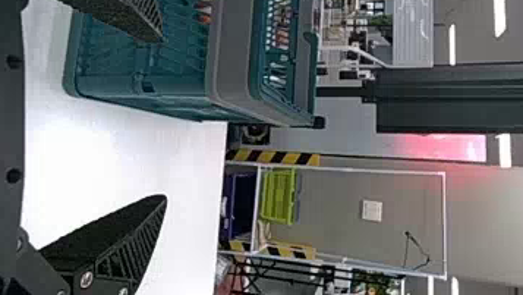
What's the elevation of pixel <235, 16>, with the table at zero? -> 0.212 m
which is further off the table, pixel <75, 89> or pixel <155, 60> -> pixel <155, 60>
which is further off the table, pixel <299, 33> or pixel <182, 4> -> pixel <299, 33>
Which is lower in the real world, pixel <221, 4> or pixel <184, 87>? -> pixel <184, 87>
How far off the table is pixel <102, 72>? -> 0.043 m
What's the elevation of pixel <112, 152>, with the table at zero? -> 0.000 m
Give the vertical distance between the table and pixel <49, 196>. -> 0.000 m
